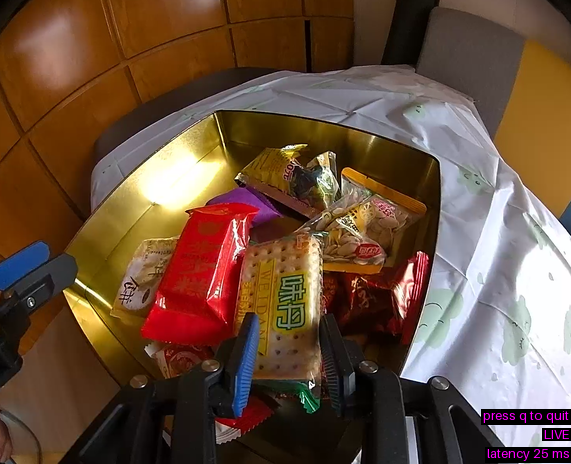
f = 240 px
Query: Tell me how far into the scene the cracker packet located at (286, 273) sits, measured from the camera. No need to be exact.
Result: approximately 5 in
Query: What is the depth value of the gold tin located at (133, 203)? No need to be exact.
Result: approximately 9 in
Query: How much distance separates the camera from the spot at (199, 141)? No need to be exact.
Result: approximately 11 in
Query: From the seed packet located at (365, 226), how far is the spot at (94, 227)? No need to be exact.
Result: approximately 10 in
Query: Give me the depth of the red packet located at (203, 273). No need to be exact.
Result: approximately 6 in
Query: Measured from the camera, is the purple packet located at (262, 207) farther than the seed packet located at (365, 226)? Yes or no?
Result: yes
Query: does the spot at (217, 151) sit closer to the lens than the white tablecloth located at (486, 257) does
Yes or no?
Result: no
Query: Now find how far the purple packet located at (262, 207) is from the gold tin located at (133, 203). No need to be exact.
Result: approximately 6 in
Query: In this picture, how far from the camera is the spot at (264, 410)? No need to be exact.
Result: approximately 4 in
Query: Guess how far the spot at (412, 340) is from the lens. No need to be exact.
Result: approximately 4 in
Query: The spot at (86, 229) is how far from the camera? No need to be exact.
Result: approximately 7 in
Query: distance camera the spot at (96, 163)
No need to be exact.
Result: approximately 15 in
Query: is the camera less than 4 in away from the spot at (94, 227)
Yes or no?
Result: no
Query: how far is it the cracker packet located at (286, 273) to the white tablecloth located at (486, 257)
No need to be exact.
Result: approximately 8 in
